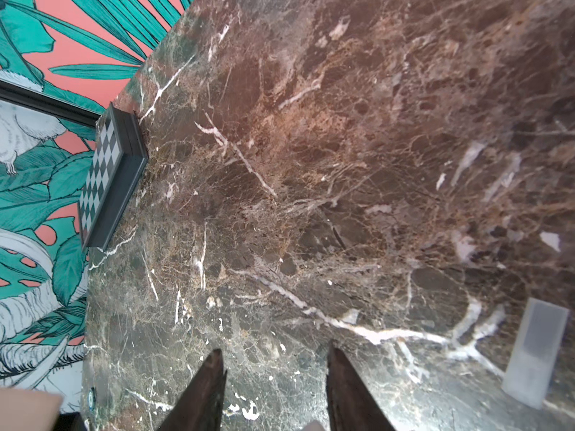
hey which is further back, pixel (513, 401) or pixel (399, 73) Pixel (399, 73).
hey which is further back, pixel (195, 396) or pixel (180, 327) Pixel (180, 327).
hey which is further back, pixel (184, 358) or pixel (322, 24) Pixel (184, 358).
Q: distance between pixel (180, 327) and pixel (195, 396), in inches? 10.1 in.
Let me know the depth of pixel (421, 379). Answer in inches. 5.4 in.
